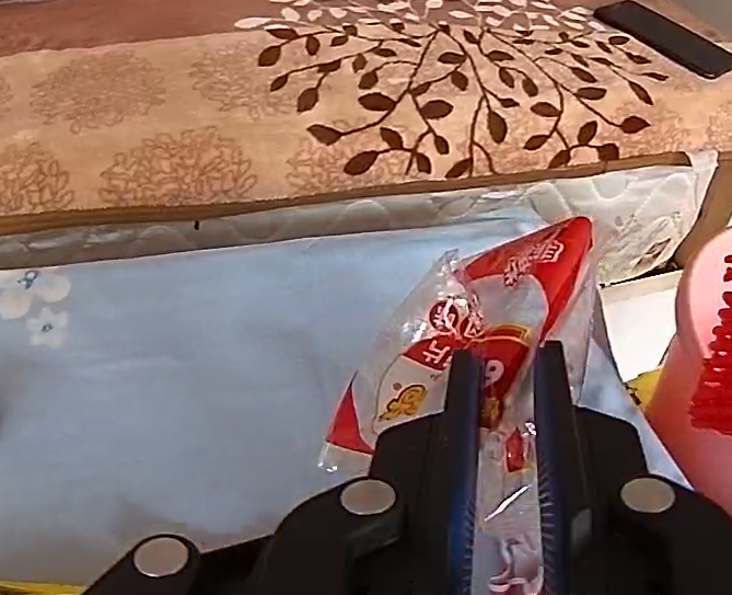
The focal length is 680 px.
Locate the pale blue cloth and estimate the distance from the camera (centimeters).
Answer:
[153, 403], 29.0 centimeters

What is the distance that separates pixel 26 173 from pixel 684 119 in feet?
1.718

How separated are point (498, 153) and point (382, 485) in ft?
1.404

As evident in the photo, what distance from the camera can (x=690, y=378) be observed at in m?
0.293

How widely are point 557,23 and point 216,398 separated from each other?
506mm

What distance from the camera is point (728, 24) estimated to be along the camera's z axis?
1.457 meters

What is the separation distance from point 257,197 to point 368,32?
7.65 inches

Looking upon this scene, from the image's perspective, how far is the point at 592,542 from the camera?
0.075 metres

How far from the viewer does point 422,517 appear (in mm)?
83

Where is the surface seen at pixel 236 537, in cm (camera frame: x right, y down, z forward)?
(-5.3, 9.4, 25.1)

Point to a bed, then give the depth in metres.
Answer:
(175, 107), 0.447 metres

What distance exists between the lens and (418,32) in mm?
541

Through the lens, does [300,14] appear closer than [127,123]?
No

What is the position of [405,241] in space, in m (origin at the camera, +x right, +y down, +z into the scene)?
(0.021, -0.030, 0.362)

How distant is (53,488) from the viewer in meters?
0.253

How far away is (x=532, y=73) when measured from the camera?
1.714 feet

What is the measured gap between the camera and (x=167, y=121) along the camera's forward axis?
1.434ft

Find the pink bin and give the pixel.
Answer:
(704, 295)

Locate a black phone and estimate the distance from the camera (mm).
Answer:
(667, 38), 590 mm

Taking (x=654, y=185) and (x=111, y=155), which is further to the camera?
(x=654, y=185)

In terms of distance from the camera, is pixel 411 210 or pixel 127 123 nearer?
pixel 127 123
